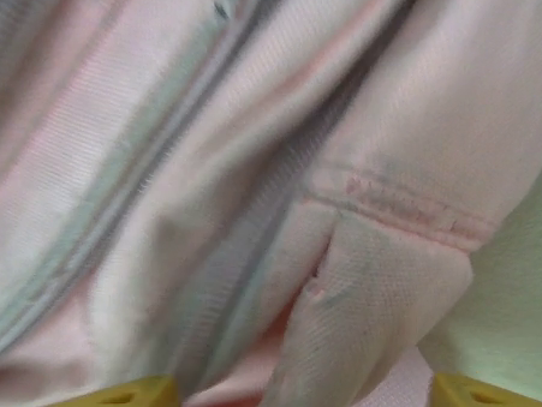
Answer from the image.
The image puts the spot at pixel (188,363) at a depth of 95 mm.
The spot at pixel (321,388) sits 88 mm from the camera.
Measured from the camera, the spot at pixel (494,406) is 72 mm away.
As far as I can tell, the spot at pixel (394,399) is 134 mm from the camera.
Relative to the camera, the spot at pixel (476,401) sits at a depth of 75 mm.
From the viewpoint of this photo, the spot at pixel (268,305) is 91 mm away.
